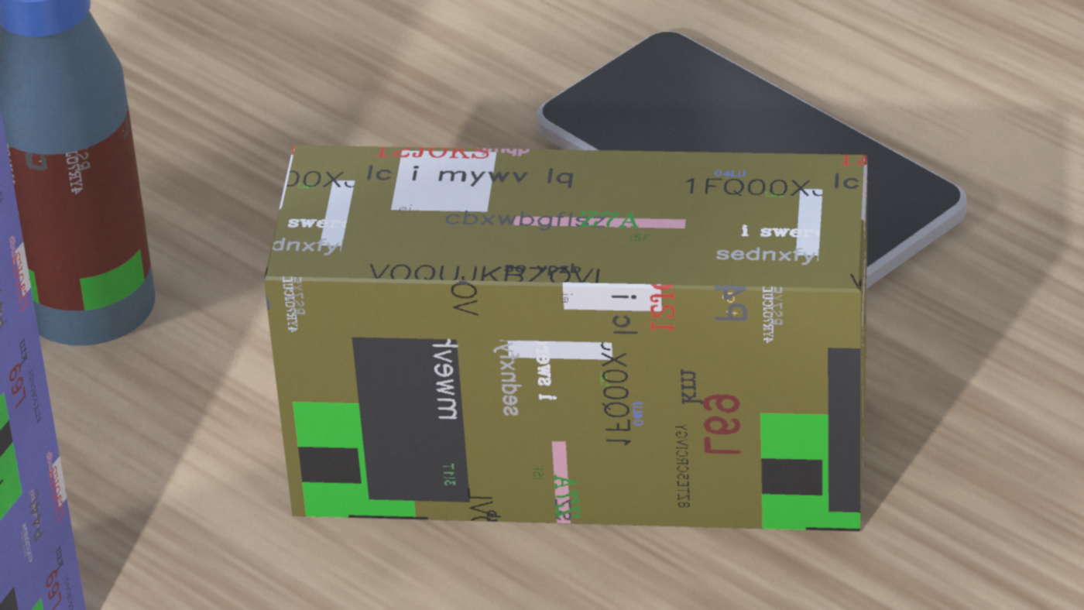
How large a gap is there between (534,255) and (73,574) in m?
0.167

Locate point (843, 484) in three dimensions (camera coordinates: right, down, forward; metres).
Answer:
(0.091, 0.054, 1.217)

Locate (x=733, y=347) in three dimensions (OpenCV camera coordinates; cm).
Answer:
(5.6, 1.3, 118.5)

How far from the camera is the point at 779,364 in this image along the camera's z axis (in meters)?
1.188

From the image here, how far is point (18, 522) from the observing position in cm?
115.4

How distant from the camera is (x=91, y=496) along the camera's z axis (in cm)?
125.9

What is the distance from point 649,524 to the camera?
4.052 feet

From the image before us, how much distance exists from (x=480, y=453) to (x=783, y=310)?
0.361ft

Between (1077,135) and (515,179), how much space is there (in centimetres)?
25.0

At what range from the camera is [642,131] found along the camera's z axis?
137.3 centimetres

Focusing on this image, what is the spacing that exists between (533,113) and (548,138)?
0.061 ft

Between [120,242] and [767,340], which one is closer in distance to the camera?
[767,340]

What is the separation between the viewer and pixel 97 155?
1.269m

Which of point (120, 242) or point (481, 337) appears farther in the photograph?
point (120, 242)

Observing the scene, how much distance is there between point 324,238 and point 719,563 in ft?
0.513

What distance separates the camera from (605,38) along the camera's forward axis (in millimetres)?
1429

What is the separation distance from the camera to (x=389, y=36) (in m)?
1.436

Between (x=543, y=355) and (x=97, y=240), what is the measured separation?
0.573ft

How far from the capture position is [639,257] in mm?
1183

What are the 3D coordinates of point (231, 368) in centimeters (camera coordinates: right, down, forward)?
(-10.0, 2.1, 130.2)
